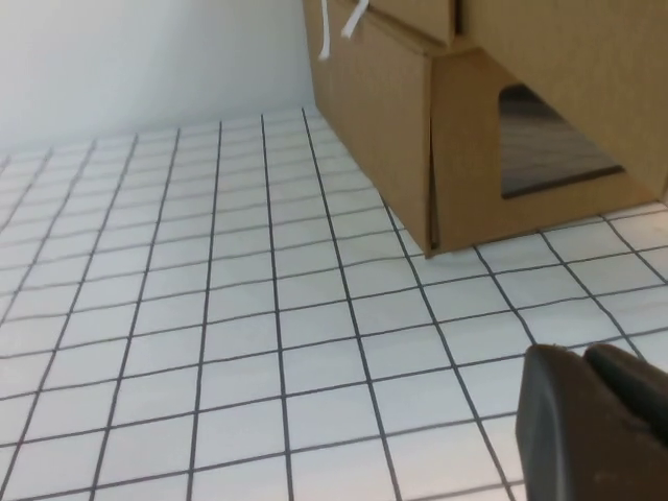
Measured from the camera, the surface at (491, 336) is 38 cm away.
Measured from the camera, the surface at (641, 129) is 24 cm away.
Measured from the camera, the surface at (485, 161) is 43 cm away.
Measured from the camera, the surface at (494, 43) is 33 cm away.
